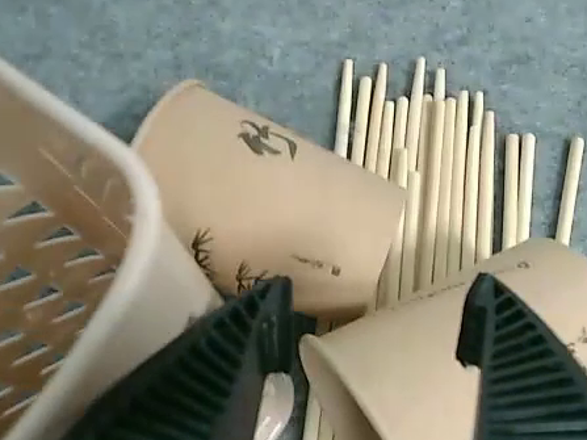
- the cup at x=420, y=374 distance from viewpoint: 159 mm
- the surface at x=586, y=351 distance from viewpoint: 170 mm
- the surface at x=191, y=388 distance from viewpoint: 96 mm
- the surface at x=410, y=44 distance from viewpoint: 305 mm
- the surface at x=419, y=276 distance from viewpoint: 257 mm
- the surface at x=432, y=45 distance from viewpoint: 304 mm
